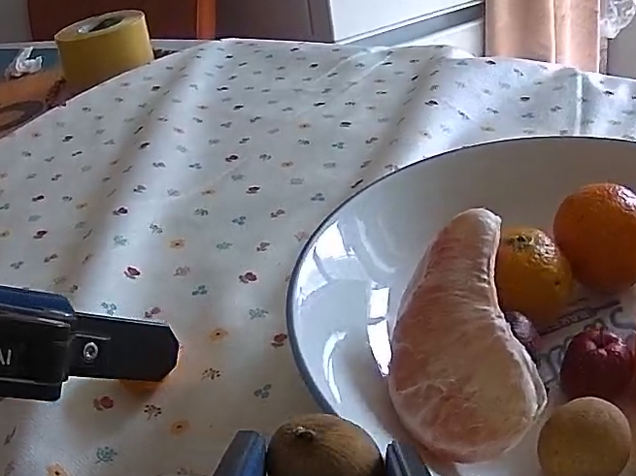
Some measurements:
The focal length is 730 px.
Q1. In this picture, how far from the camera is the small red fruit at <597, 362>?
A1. Close to 0.219 m.

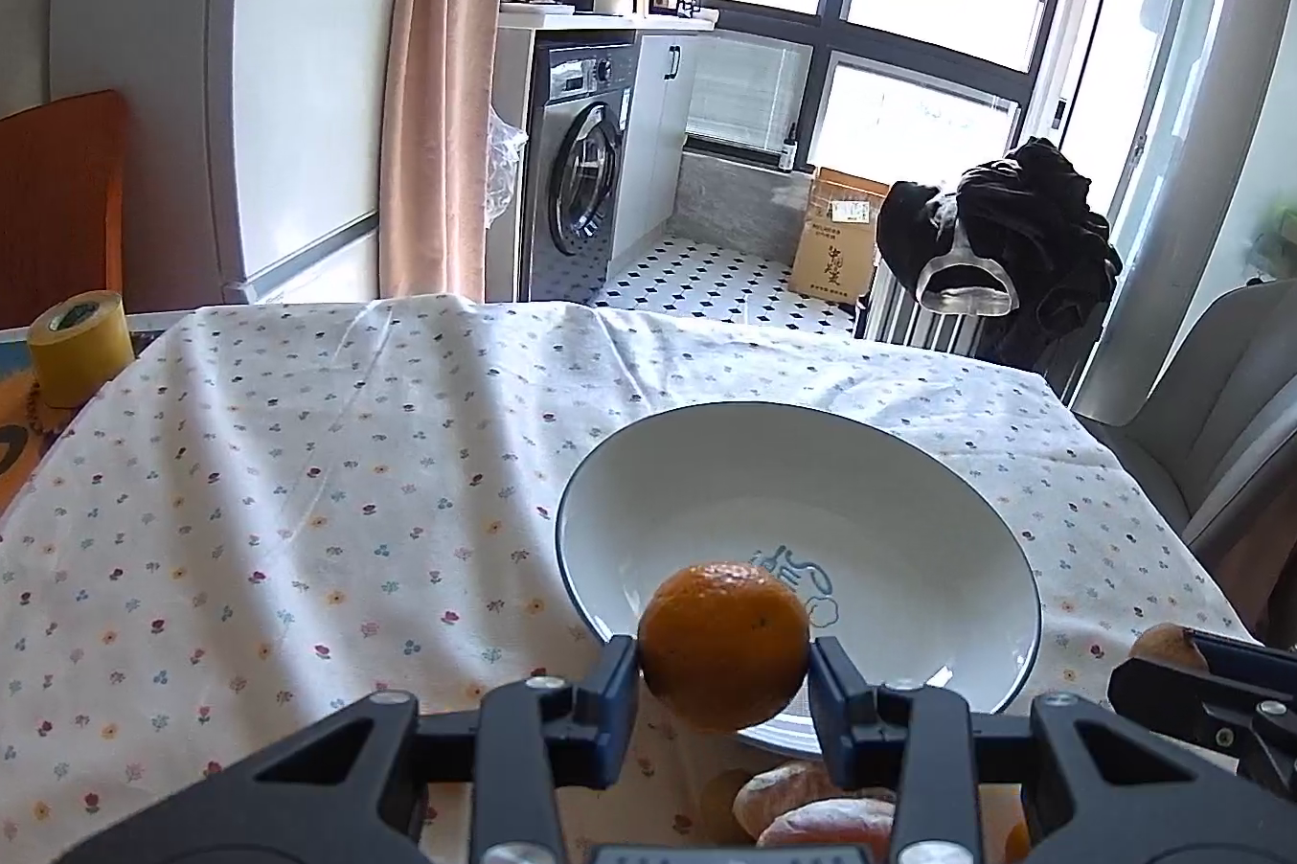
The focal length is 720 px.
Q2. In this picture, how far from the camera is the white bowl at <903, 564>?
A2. Close to 0.337 m.

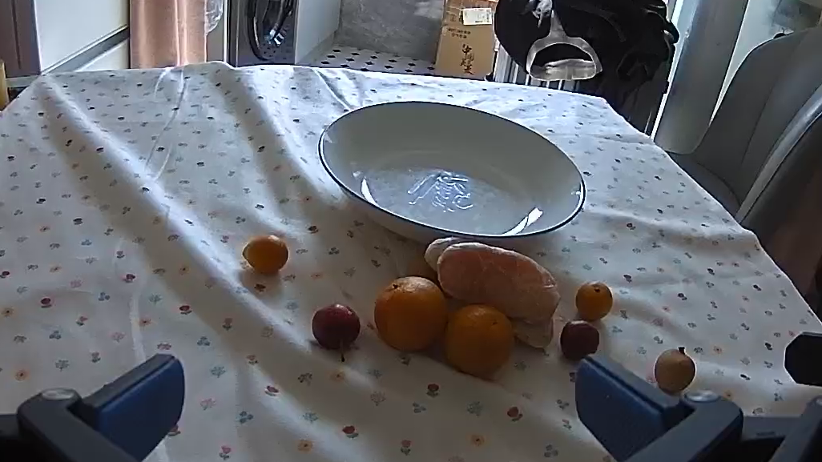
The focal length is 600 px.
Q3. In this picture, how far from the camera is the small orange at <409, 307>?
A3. Close to 0.321 m.

